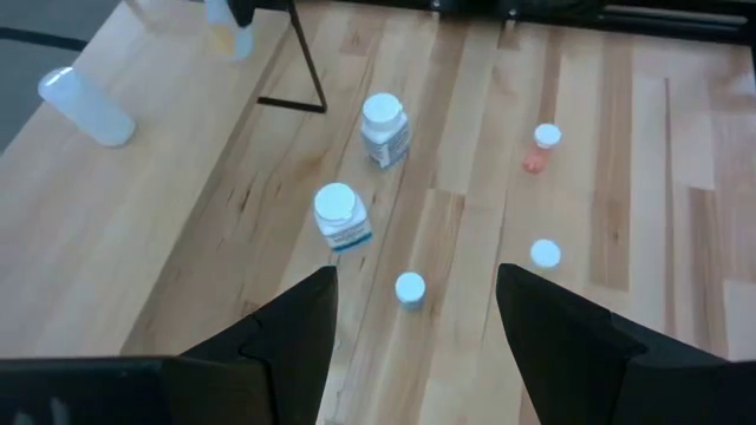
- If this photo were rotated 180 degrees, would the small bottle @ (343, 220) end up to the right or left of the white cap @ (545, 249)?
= right
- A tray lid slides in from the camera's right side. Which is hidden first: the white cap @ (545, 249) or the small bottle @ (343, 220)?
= the white cap
